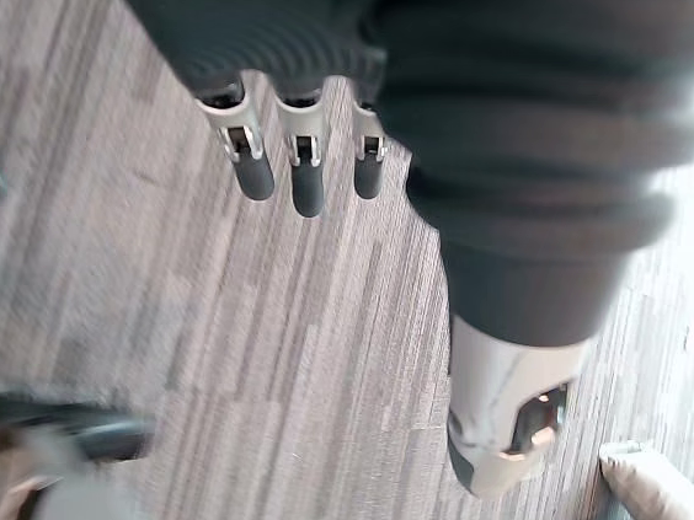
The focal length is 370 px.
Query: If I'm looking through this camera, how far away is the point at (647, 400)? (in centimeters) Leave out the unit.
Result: 144
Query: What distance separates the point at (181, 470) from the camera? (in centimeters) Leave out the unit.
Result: 57
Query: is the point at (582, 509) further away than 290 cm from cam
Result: No
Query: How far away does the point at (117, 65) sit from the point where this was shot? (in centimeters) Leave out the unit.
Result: 50
